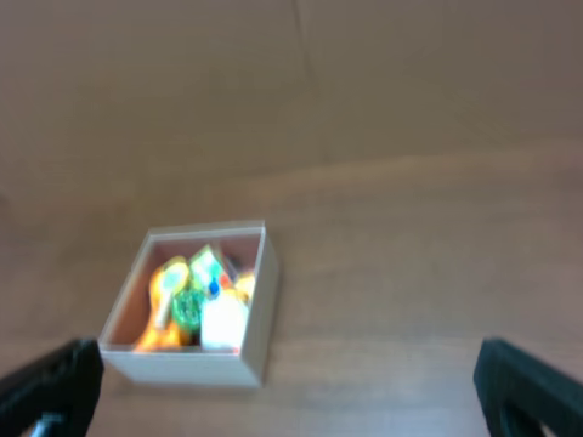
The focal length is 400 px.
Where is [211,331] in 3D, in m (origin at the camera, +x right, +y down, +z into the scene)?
(-0.099, 0.141, 0.487)

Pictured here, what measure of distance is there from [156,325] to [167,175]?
0.412 meters

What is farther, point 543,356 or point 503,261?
point 503,261

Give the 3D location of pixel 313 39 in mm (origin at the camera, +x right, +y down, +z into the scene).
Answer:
(34, -275, 602)

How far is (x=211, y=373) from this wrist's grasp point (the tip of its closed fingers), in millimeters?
427

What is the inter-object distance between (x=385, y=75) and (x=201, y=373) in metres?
0.516

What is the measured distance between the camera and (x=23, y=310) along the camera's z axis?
69.1 centimetres

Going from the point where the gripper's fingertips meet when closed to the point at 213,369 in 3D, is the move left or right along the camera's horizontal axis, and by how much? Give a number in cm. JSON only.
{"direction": "left", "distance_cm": 9.2}

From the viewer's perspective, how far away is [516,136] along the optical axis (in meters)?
0.679

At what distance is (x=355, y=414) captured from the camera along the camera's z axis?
1.466ft

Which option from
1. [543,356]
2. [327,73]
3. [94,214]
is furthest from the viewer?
[94,214]

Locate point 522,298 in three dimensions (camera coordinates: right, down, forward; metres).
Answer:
(0.288, 0.099, 0.493)

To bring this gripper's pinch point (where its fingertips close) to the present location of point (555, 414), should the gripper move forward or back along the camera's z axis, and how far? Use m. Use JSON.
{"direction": "back", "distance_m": 0.027}

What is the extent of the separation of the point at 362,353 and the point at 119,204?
0.613 meters

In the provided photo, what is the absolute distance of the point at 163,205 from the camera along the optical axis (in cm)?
80.2

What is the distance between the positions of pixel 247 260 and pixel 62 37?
487mm

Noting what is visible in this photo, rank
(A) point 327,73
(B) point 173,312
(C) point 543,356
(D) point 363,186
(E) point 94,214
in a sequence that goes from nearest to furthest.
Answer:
1. (C) point 543,356
2. (B) point 173,312
3. (A) point 327,73
4. (D) point 363,186
5. (E) point 94,214

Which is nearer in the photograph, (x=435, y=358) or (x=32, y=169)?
(x=435, y=358)

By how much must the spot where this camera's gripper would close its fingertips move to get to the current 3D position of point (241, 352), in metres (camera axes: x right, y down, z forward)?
(-0.054, 0.116, 0.345)

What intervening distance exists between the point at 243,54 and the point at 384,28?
22.1 centimetres

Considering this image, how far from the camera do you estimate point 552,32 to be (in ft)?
1.824

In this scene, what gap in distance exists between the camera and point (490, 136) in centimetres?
68.5

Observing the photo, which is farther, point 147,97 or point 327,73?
point 147,97

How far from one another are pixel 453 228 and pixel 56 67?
0.726m

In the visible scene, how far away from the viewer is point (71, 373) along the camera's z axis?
0.269 ft

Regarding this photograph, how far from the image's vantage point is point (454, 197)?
0.634m

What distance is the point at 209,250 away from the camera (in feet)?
1.831
